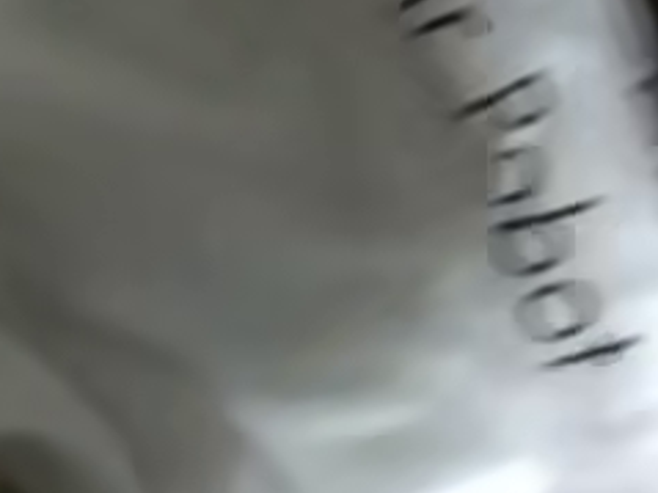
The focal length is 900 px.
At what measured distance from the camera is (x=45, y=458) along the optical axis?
0.361ft

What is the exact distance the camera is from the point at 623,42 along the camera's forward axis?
0.128m

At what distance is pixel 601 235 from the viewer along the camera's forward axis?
13.0 cm

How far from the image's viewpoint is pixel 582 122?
0.127 metres
